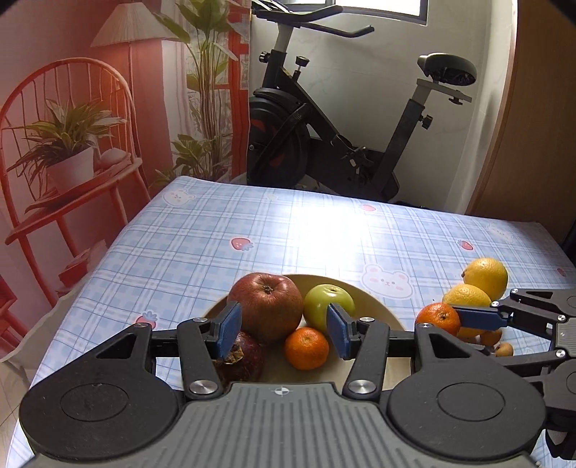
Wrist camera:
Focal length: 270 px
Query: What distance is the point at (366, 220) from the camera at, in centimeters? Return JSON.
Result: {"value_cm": 40.5}
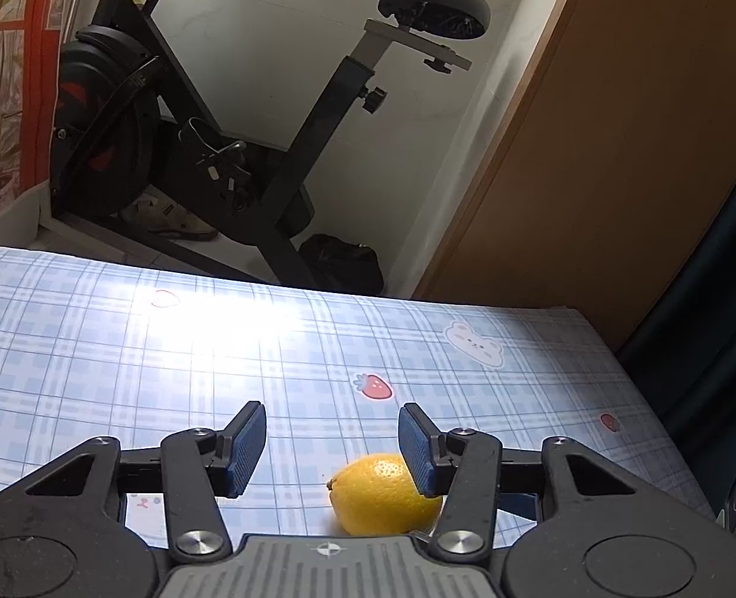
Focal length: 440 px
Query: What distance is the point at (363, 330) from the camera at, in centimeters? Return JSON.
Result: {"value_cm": 36.8}
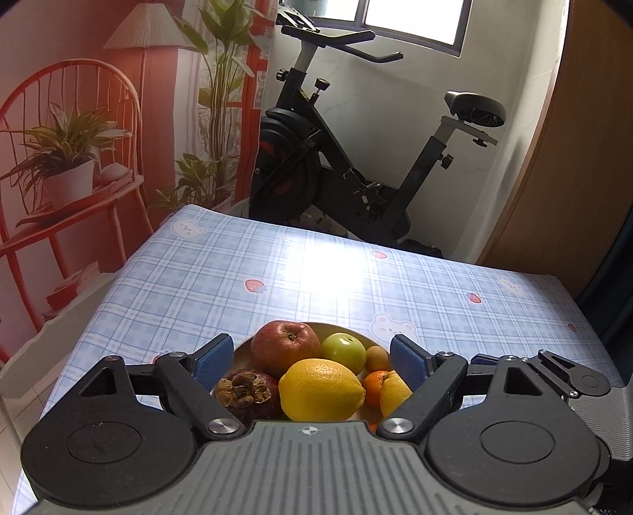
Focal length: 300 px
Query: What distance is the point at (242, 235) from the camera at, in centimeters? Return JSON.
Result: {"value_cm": 45.7}
